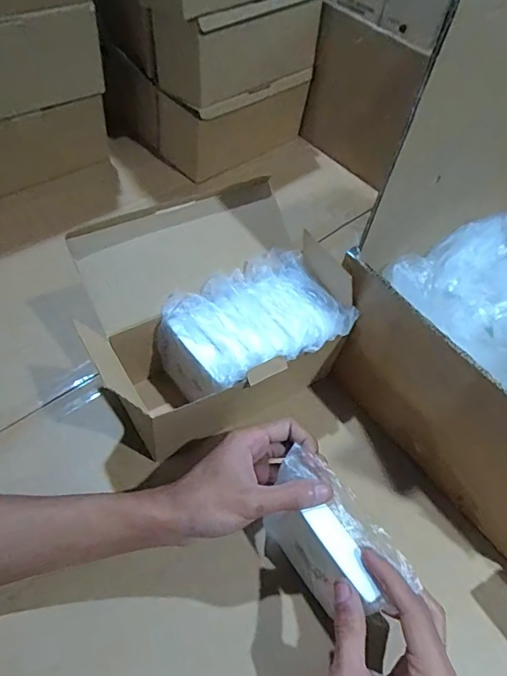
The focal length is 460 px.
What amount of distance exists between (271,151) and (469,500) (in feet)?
1.891

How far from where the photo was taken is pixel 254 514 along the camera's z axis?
0.326 m

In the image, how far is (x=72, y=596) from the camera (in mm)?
353

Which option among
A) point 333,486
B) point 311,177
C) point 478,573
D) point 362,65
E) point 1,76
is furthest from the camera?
point 311,177

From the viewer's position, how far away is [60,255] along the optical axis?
0.554 m

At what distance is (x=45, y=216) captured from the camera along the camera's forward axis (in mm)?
652

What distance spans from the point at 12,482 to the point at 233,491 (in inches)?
8.65

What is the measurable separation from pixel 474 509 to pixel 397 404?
0.117 meters

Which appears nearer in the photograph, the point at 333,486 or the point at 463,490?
the point at 333,486

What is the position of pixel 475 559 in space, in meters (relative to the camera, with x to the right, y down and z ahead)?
(0.203, 0.204, 0.421)

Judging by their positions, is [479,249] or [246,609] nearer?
[246,609]

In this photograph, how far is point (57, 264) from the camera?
549mm

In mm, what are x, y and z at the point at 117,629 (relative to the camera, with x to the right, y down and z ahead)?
(-110, 236, 349)

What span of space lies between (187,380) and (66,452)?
13.6 centimetres

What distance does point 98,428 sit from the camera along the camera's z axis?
0.440 meters

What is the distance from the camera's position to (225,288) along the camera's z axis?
0.438 meters

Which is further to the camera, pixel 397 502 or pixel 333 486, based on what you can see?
pixel 397 502

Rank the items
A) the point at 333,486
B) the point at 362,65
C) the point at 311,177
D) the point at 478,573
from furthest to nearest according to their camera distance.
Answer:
the point at 311,177
the point at 362,65
the point at 478,573
the point at 333,486

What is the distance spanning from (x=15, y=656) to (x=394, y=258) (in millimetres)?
476

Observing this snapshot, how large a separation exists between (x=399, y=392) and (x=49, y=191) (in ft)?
1.751

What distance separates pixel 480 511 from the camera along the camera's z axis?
16.64 inches

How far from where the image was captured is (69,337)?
1.661 feet

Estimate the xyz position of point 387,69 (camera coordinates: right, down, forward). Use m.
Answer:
(0.173, -0.349, 0.639)
